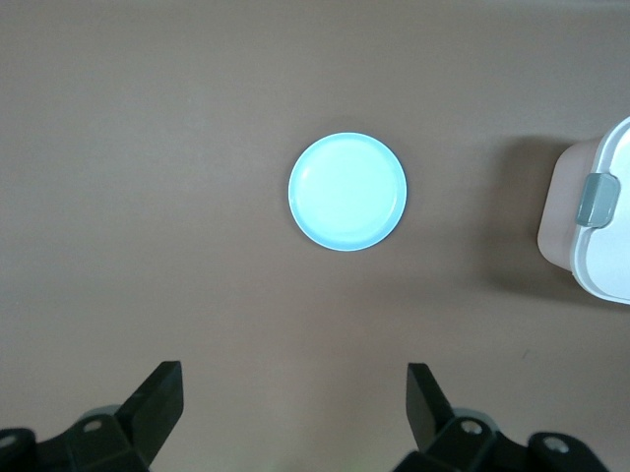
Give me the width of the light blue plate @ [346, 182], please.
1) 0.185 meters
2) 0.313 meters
1) 0.185 meters
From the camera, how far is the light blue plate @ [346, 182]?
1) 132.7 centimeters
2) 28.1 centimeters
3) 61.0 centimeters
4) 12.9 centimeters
3) 61.0 centimeters
